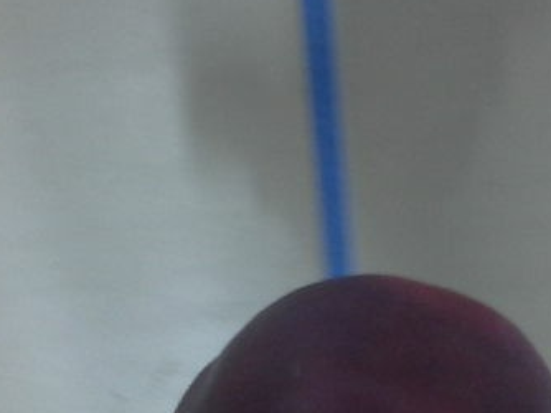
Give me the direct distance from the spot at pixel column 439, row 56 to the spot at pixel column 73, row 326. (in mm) 163
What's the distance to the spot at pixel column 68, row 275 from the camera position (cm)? 27.9
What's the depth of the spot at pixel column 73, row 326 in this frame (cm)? 28.4
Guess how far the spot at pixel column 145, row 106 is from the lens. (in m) 0.262
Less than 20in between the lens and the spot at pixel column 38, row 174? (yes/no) Yes
